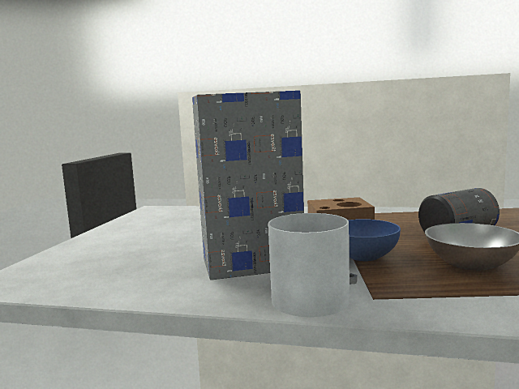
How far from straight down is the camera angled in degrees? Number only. 79
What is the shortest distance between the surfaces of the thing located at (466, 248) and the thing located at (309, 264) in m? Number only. 0.14
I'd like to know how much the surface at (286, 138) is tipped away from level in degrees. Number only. 90
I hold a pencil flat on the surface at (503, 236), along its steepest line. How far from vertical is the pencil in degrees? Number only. 23
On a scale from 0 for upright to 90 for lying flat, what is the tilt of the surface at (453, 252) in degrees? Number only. 25
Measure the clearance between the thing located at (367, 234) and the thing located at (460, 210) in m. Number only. 0.09
